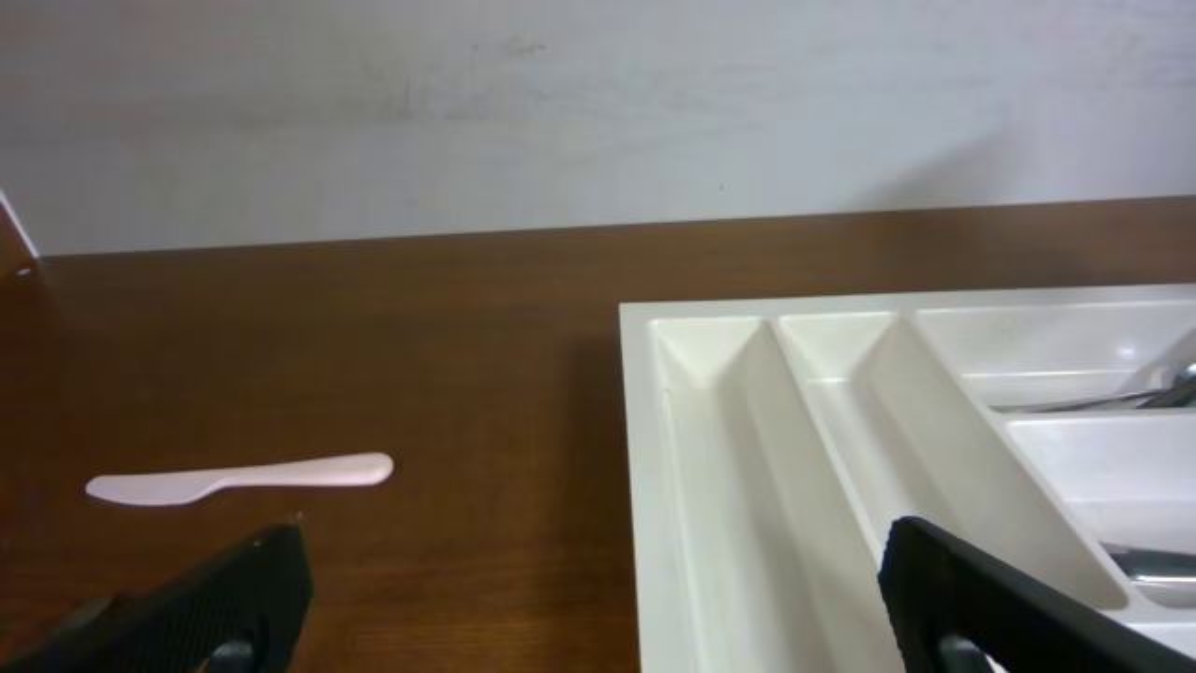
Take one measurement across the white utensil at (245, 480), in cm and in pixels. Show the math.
True size ≈ 17.0 cm
Endpoints: (90, 494), (390, 468)
Size in the image = √((390 − 90)² + (494 − 468)²) = 301 px
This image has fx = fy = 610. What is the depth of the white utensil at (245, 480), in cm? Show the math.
Distance from the camera = focal length × true size ÷ size in the image = 610 × 17.0 ÷ 301 = 34.5 cm
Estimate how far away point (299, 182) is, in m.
0.582
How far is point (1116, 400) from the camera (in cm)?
36.6
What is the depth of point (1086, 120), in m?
0.584
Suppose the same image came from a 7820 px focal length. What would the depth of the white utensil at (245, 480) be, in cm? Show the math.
Distance from the camera = focal length × true size ÷ size in the image = 7820 × 17.0 ÷ 301 = 441.7 cm
